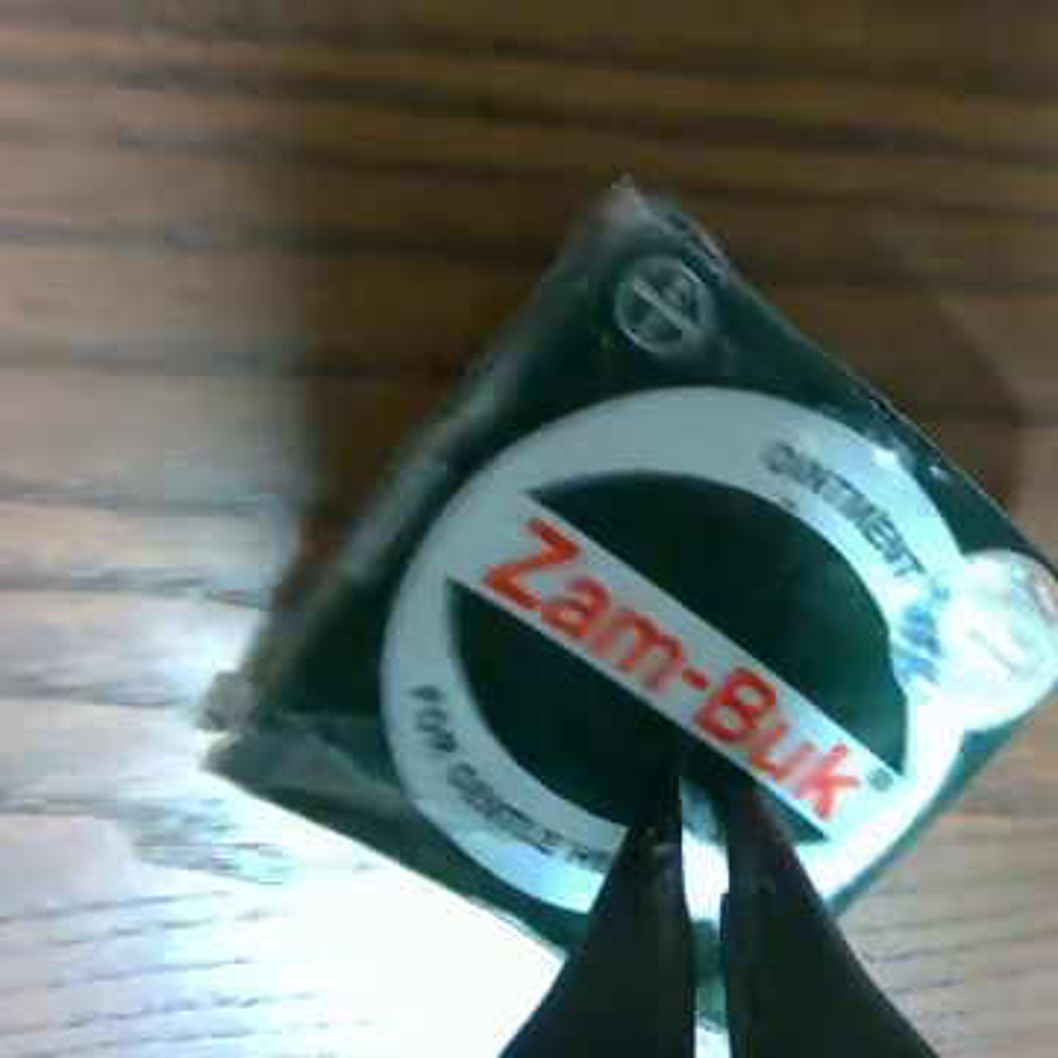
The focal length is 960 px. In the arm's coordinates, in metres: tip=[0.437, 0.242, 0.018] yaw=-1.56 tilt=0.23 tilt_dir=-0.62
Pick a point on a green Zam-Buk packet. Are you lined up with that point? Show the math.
Green Zam-Buk packet: at (668, 662)
Spot straight below the gripper: (645, 757)
Error right in the picture ≈ 0.000 m
Error up in the picture ≈ 0.021 m
Picture right, in the arm's axes = (cos(yaw), sin(yaw)) = (cos(-1.56), sin(-1.56)) = (0.011, -1.000)
Picture up, in the arm's axes = (-sin(yaw), cos(yaw)) = (1.000, 0.011)
Move = error right × picture right + error up × picture up = 0.000 × (0.011, -1.000) + 0.021 × (1.000, 0.011) = (0.021, 0.000) m
New position = tip + move = (0.437, 0.242) + (0.021, 0.000) = (0.458, 0.242) m
Distance to move = √(0.021² + 0.000²) = 0.021 m
Lined up (within 0.02 m)? 0.021 ≥ 0.02, so no
